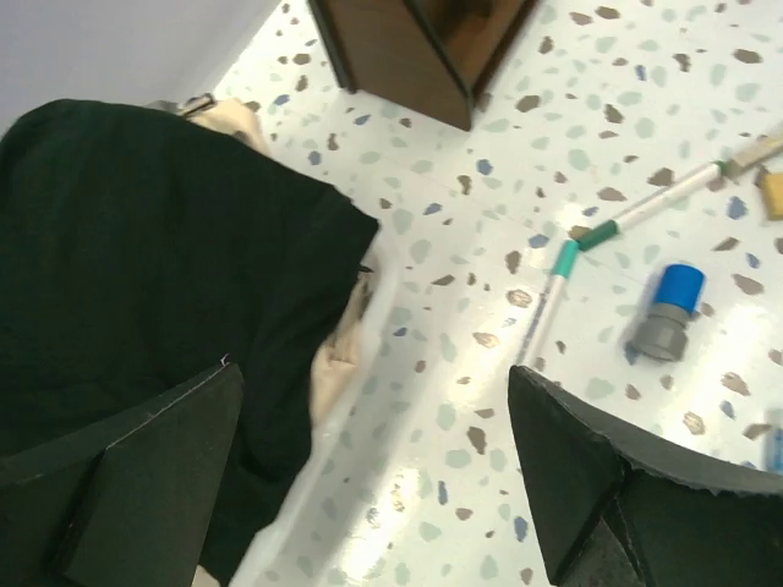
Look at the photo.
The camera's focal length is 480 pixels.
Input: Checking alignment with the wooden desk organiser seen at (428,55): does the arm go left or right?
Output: The answer is right.
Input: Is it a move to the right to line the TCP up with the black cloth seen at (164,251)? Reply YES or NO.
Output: NO.
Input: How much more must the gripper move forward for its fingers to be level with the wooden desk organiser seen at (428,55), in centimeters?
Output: 28.7 centimeters from the fingertips.
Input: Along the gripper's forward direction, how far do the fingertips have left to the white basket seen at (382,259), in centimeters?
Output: Roughly 12.8 centimeters ahead of the tips.
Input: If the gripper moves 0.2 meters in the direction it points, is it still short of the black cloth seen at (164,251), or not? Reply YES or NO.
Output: NO.
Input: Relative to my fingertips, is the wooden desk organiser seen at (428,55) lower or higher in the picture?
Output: The wooden desk organiser seen at (428,55) is higher in the picture.
